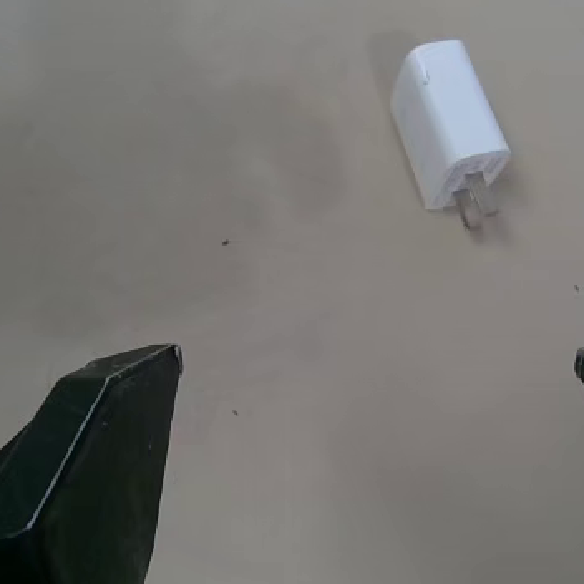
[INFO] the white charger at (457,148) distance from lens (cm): 21.8
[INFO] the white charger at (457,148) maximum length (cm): 6.5
